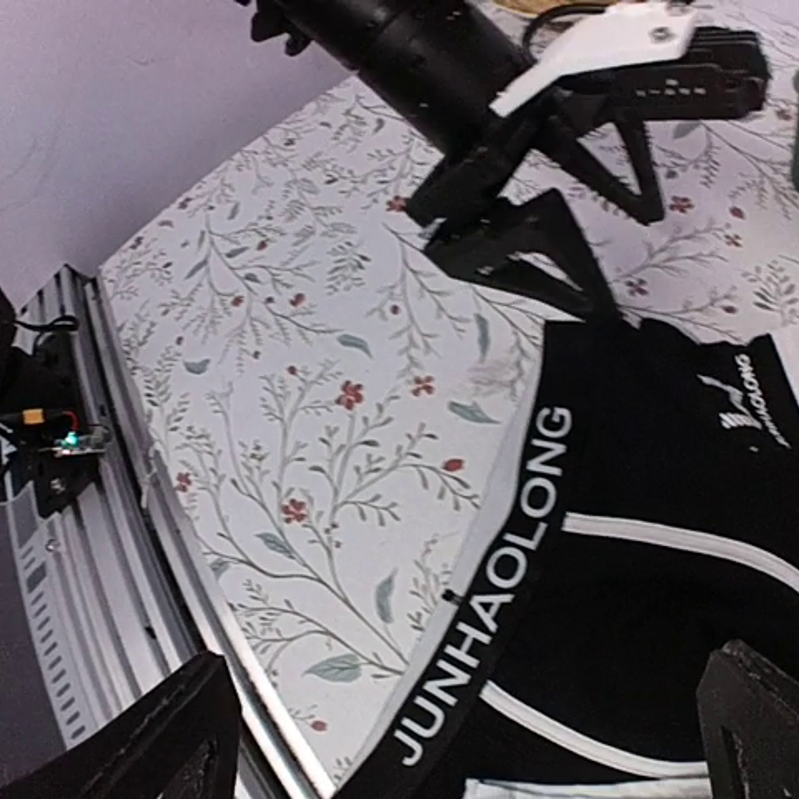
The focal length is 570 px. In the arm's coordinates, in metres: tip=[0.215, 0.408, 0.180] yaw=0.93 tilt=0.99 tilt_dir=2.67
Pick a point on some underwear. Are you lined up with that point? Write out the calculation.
Underwear: at (679, 506)
Where the gripper would land, going straight down: (560, 685)
Gap right in the image ≈ 0.063 m
Gap up in the image ≈ 0.077 m
Image right, in the arm's axes = (cos(yaw), sin(yaw)) = (cos(0.93), sin(0.93)) = (0.598, 0.802)
Image up, in the arm's axes = (-sin(yaw), cos(yaw)) = (-0.802, 0.598)
Move = gap right * image right + gap up * image up = 0.063 * (0.598, 0.802) + 0.077 * (-0.802, 0.598) = (-0.024, 0.097) m
New position = tip + move = (0.215, 0.408) + (-0.024, 0.097) = (0.191, 0.505) m
Distance to move = sqrt((-0.024)^2 + 0.097^2) = 0.100 m
Lined up (within 0.02 m)? 0.100 >= 0.02, so no
